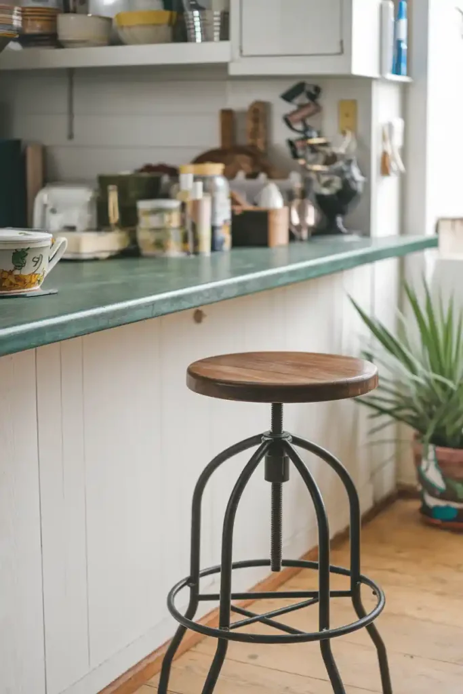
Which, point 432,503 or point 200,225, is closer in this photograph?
point 200,225

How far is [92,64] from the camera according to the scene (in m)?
3.37

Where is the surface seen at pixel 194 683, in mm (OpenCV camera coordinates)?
(-84, 775, 2396)

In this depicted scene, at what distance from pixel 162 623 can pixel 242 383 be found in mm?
925

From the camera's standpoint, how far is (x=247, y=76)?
339cm

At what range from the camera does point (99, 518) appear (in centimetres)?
224

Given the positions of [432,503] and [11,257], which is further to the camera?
[432,503]

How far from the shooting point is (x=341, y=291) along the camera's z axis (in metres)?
3.27

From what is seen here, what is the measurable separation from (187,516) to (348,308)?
3.42ft

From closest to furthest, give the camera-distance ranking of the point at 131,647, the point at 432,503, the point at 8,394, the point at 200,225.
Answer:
1. the point at 8,394
2. the point at 131,647
3. the point at 200,225
4. the point at 432,503

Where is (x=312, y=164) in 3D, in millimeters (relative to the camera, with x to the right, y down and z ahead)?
(259, -587, 3342)

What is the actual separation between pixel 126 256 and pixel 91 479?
86 centimetres

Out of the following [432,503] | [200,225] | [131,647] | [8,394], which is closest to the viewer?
[8,394]

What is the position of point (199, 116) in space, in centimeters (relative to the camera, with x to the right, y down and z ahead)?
(-11, -79, 355)

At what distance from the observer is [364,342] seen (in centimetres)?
345

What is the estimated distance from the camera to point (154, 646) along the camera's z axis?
8.10 ft

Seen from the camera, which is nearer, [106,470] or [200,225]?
[106,470]

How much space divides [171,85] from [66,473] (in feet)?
6.15

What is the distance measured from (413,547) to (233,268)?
1.28 meters

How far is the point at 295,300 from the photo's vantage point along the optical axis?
2988 mm

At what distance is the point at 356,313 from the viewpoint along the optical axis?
3.40m

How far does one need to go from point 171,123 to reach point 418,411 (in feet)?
4.25

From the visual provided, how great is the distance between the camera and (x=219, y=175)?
2992 mm
